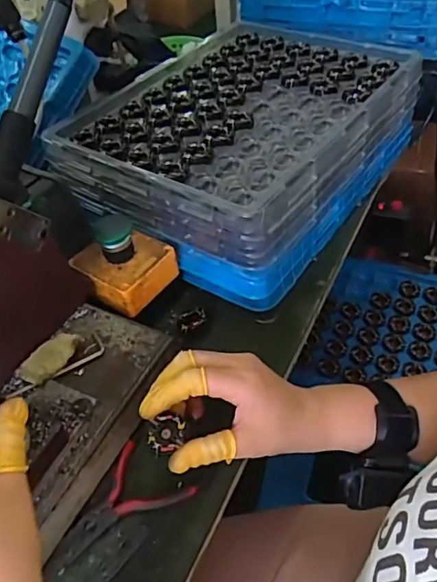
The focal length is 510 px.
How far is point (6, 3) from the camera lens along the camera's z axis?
0.292 metres

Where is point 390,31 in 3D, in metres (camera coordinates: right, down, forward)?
(0.278, -0.420, 0.811)

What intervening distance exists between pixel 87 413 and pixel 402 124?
493 millimetres

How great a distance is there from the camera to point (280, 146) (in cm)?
50.7

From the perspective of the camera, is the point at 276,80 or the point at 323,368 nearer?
the point at 276,80

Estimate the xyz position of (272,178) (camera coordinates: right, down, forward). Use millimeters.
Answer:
(51, -105, 472)

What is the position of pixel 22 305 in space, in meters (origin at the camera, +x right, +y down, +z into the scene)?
(-0.166, 0.012, 0.432)

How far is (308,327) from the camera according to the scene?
1.612 feet

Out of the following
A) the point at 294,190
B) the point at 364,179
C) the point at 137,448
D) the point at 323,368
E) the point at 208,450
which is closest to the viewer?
the point at 208,450

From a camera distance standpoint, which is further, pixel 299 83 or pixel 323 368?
pixel 323 368

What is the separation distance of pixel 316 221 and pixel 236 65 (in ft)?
0.865

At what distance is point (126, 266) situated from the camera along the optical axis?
1.529ft

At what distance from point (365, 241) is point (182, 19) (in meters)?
0.621

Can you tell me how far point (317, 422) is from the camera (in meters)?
0.392

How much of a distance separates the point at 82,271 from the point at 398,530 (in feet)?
1.070

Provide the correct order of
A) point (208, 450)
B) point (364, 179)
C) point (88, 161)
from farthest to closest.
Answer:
point (364, 179) > point (88, 161) > point (208, 450)

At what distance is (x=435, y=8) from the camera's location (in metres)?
0.770

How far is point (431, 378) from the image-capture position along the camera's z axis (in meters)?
0.442

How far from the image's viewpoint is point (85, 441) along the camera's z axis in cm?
36.6

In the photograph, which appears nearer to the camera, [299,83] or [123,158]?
[123,158]

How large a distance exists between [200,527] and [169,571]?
3.5 cm

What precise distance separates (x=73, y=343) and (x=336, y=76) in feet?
1.403

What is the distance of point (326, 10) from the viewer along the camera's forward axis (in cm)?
83.9
